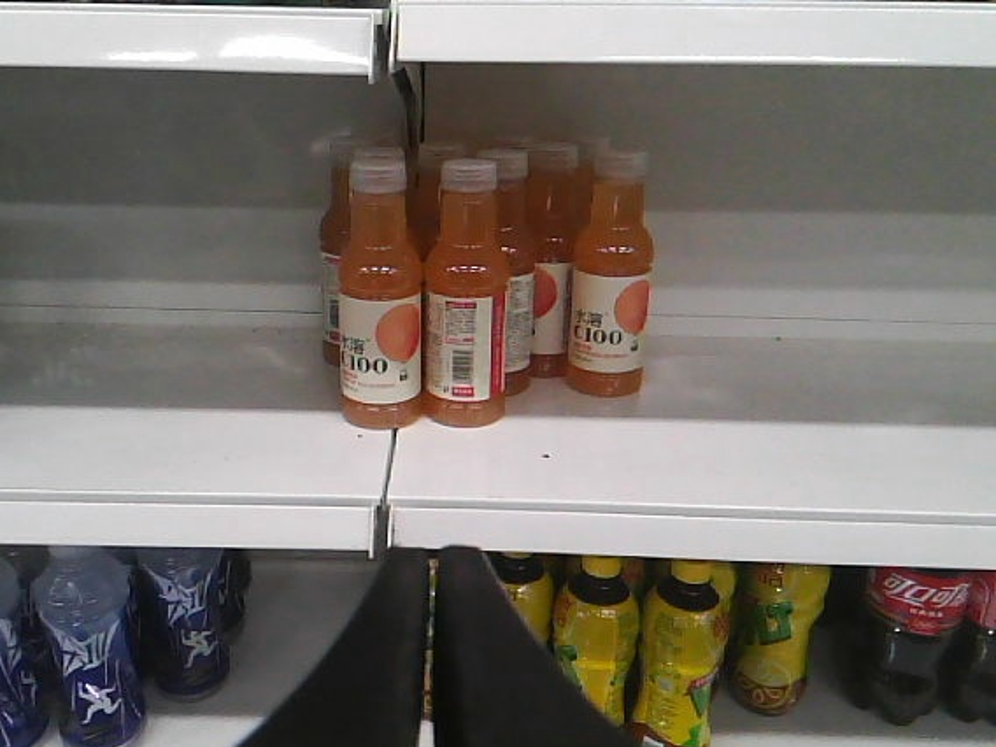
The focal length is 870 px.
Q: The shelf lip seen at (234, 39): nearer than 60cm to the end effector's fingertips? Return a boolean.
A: true
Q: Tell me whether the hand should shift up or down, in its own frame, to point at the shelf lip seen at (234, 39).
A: up
